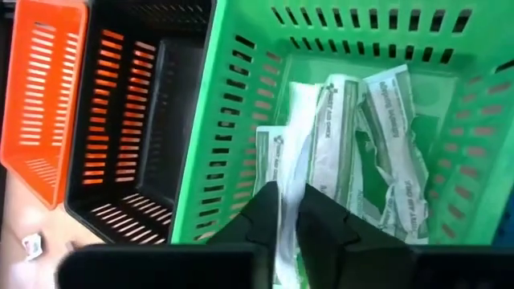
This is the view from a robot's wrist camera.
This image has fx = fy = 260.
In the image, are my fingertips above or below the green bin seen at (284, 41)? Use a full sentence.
The fingertips appear below the green bin seen at (284, 41) in the image.
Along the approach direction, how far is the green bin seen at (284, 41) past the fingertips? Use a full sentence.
The approach-axis offset between the TCP and the green bin seen at (284, 41) is 5.4 centimeters.
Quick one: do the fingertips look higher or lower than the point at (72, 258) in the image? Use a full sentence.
In the image, the fingertips appear higher than the point at (72, 258).
